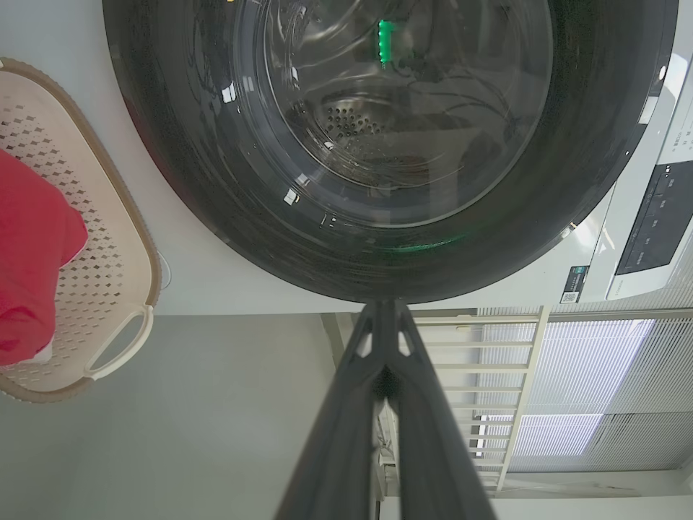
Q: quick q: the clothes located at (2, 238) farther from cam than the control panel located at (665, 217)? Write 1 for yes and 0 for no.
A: 0
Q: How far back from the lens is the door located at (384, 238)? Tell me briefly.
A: About 406 millimeters.
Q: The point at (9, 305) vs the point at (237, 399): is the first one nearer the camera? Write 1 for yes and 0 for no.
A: 1
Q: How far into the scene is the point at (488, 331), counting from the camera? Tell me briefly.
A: Looks like 1596 millimeters.
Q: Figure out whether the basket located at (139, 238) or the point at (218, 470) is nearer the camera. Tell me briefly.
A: The closer one is the basket located at (139, 238).
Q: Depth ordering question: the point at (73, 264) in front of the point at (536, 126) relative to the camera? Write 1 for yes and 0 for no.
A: 0
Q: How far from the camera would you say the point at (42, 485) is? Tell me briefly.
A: Close to 455 millimeters.
